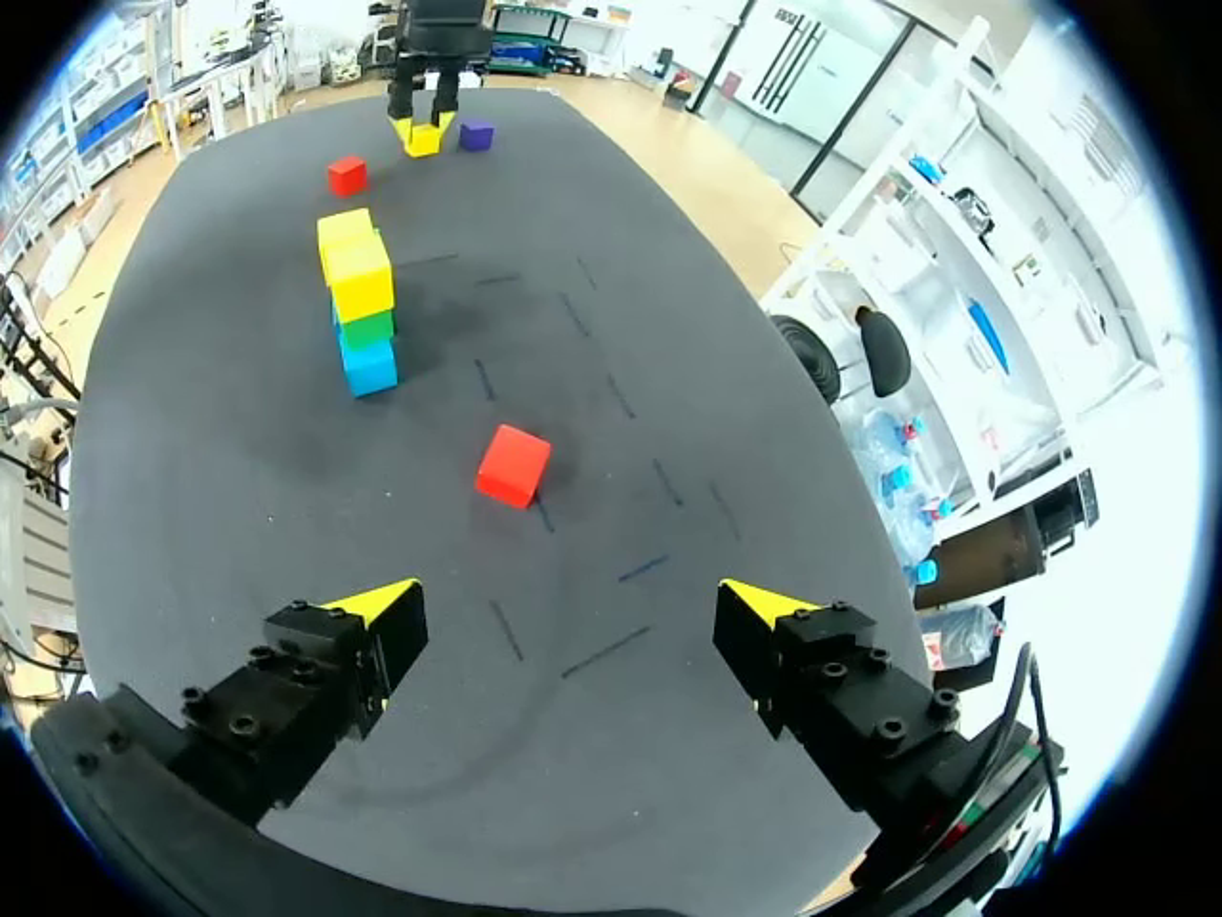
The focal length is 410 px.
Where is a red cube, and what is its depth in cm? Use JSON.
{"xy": [516, 459], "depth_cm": 20.4}
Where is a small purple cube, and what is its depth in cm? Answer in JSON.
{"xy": [478, 132], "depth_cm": 35.3}
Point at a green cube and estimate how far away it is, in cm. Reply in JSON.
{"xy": [371, 329], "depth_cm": 18.7}
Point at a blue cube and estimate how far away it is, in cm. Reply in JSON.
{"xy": [371, 371], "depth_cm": 20.8}
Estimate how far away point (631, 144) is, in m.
1.987
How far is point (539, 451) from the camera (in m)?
0.210
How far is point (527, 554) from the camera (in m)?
0.215
